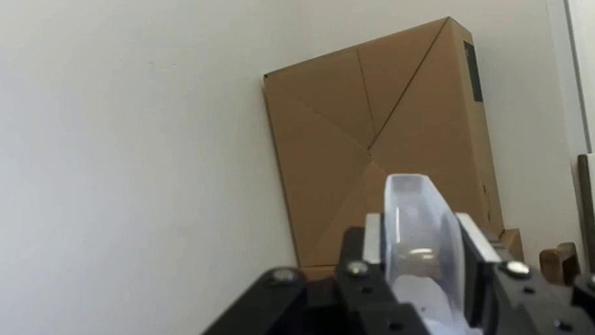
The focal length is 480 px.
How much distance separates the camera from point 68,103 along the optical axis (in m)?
0.67

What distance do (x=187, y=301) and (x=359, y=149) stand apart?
51.3 centimetres

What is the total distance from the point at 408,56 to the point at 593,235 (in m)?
0.65

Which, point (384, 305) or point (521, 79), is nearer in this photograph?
point (384, 305)

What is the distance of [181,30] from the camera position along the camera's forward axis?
91.5 cm

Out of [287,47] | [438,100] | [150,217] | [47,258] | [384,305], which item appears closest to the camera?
[384,305]

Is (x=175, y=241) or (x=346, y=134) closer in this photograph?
(x=175, y=241)

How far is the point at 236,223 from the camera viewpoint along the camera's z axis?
96.6 centimetres

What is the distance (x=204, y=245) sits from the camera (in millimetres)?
870

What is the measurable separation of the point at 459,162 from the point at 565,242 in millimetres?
347

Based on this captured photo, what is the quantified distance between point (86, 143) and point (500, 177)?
2.935 feet

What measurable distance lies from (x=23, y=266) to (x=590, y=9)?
1.75m

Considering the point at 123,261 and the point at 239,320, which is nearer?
the point at 239,320

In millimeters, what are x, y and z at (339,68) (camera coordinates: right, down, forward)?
(97, -226, 1106)

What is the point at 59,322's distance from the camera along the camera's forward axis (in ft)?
1.97

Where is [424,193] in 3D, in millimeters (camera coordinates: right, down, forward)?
(45, 9, 169)

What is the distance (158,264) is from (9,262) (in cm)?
23.8

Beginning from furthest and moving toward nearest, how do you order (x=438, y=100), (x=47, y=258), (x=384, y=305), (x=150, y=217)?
1. (x=438, y=100)
2. (x=150, y=217)
3. (x=47, y=258)
4. (x=384, y=305)

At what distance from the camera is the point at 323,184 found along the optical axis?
3.785 feet

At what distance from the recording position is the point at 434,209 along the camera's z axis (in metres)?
0.16

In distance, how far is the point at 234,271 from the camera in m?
0.94

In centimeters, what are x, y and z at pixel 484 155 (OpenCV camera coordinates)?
(41.2, -2.6, 104.4)

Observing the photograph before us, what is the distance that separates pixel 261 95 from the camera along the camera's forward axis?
114.6cm
